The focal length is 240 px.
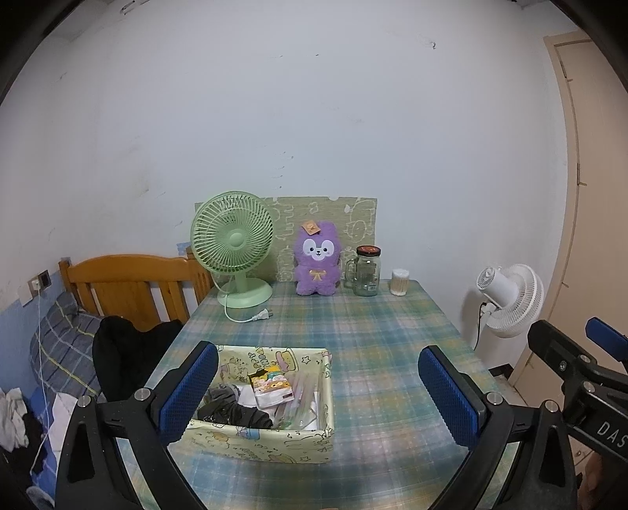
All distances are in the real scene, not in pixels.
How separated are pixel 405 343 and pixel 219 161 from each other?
2.418ft

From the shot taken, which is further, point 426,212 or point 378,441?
point 426,212

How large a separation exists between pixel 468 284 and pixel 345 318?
610 mm

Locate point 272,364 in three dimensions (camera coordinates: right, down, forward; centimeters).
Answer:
(-7.0, 14.4, 36.4)

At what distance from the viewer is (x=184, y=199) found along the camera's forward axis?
0.693 meters

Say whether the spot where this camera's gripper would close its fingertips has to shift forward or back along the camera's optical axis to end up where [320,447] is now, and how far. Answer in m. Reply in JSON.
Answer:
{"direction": "forward", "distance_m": 0.103}

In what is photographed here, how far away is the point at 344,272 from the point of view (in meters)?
0.821

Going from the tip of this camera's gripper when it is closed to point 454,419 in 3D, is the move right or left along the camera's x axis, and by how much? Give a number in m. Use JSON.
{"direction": "right", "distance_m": 0.051}

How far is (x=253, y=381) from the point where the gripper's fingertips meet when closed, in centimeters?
24.3

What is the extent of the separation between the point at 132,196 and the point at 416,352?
1.024 m

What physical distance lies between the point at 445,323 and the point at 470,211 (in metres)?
0.462

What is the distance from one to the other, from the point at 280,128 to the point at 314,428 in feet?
2.446

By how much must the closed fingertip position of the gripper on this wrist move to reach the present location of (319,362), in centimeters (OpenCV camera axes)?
(0.5, 10.3, 23.3)

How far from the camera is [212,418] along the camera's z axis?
267 millimetres

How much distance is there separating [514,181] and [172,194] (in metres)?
1.305

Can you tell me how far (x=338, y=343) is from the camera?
52.2 cm

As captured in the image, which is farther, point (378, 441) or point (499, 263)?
point (499, 263)

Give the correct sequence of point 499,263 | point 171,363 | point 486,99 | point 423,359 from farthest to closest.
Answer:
point 499,263, point 486,99, point 171,363, point 423,359

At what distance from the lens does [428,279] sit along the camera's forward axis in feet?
2.761

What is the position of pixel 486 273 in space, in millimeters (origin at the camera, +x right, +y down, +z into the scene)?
(599, -4, 703)

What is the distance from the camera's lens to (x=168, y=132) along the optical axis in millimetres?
594

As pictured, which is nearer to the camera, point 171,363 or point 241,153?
point 171,363

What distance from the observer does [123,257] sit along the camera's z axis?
72.7 cm

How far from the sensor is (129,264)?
2.424 ft

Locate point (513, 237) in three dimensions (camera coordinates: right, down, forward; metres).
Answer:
(0.849, -0.159, 0.780)

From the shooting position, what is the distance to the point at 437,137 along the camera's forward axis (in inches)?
25.18

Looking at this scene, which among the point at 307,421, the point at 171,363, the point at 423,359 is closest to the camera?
the point at 423,359
